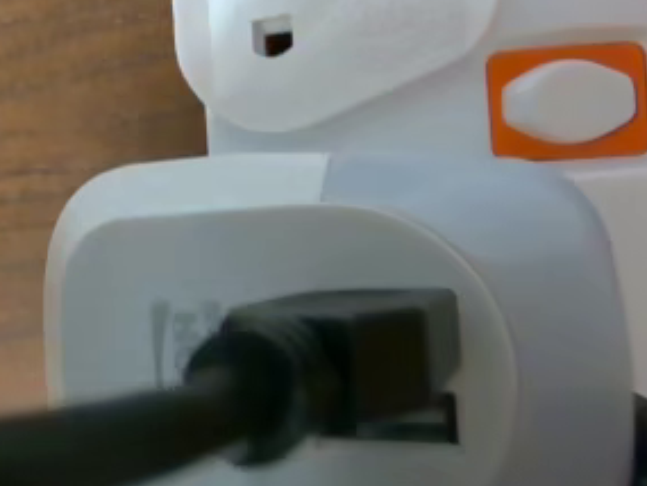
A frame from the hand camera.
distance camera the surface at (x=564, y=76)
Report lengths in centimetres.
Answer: I'd estimate 10.9 cm.
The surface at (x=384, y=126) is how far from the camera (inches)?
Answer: Depth: 4.4 in.
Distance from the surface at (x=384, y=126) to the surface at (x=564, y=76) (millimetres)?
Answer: They're about 25 mm apart.
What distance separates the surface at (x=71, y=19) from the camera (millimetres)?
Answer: Close to 150 mm.
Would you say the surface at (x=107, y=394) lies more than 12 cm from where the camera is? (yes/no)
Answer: No
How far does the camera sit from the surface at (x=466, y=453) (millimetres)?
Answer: It's about 79 mm away.
